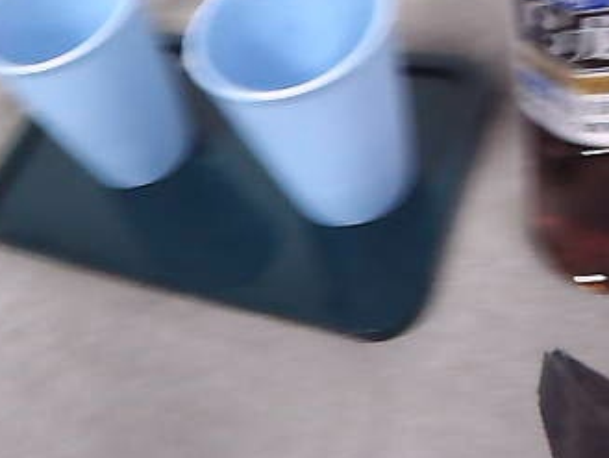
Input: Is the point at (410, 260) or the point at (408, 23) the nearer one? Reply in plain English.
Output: Looks like the point at (410, 260).
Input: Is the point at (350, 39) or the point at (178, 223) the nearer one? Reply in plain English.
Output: Looks like the point at (350, 39).
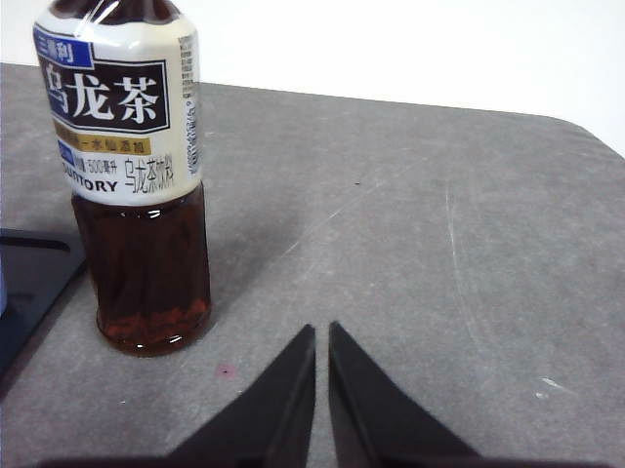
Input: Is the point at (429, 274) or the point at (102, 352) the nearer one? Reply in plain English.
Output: Looks like the point at (102, 352).
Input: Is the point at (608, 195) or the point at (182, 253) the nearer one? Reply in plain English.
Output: Looks like the point at (182, 253).
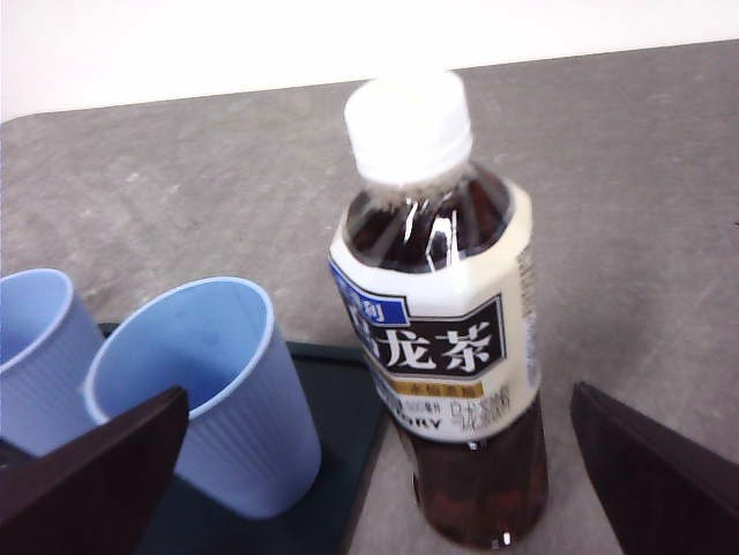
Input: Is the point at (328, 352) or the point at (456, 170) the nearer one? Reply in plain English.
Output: Looks like the point at (456, 170).
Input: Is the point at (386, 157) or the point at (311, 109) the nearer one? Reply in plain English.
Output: Looks like the point at (386, 157).
